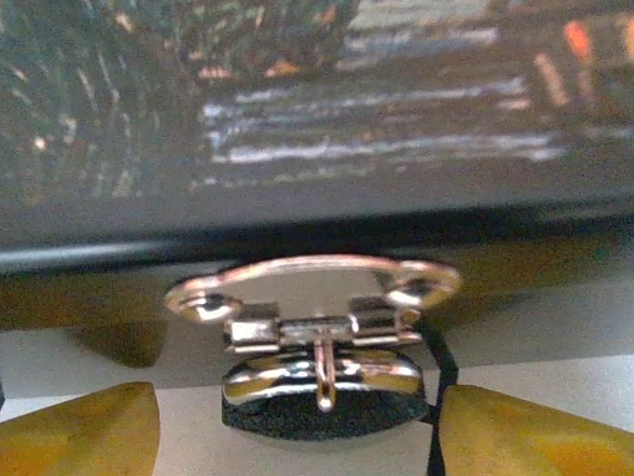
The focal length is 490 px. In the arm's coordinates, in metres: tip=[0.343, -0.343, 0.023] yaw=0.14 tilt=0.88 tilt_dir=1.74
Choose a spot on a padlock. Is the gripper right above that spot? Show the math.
Padlock: pixel (325, 380)
Going straight down, the gripper lands at: (298, 409)
Offset right in the picture ≈ 0.004 m
Offset up in the picture ≈ 0.002 m
Picture right, in the arm's axes = (cos(yaw), sin(yaw)) = (cos(0.14), sin(0.14)) = (0.990, 0.140)
Picture up, in the arm's axes = (-sin(yaw), cos(yaw)) = (-0.140, 0.990)
Move = offset right · picture right + offset up · picture up = 0.004 · (0.990, 0.140) + 0.002 · (-0.140, 0.990) = (0.004, 0.003) m
New position = tip + move = (0.343, -0.343) + (0.004, 0.003) = (0.347, -0.340) m
Distance to move = √(0.004² + 0.003²) = 0.005 m
Lined up (within 0.02 m)? 0.005 < 0.02, so yes
